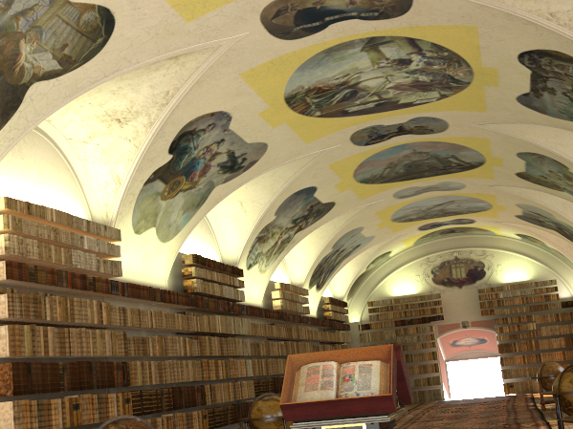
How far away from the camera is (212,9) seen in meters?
12.9

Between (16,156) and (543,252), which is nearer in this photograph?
(16,156)

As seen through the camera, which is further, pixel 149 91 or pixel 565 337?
pixel 565 337

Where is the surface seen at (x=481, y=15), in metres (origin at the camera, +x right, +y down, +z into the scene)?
(3.15, -3.22, 13.99)

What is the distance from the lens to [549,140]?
69.1ft

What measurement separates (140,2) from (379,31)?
4.72m

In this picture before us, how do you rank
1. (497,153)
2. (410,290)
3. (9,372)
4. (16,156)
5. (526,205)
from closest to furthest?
1. (9,372)
2. (16,156)
3. (497,153)
4. (526,205)
5. (410,290)

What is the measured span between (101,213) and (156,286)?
303 centimetres

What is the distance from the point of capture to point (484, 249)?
39613mm

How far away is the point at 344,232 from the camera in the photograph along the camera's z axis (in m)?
31.1

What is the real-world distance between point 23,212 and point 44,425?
128 inches

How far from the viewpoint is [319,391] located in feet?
30.7

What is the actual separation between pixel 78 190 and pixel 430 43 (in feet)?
23.4

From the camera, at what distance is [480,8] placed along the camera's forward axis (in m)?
13.7

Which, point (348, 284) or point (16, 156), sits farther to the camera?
point (348, 284)

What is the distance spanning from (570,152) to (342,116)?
6.03m

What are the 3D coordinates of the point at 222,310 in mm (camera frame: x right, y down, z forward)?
(-1632, 2432, 21442)

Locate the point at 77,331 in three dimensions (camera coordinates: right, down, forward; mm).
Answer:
(-3504, 1951, 13999)

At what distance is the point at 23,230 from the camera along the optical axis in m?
12.8

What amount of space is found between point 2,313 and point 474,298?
30125 mm

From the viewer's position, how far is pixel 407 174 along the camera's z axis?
86.2 ft

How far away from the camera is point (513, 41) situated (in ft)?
48.6

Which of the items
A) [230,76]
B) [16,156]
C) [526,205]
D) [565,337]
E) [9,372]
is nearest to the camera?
[9,372]
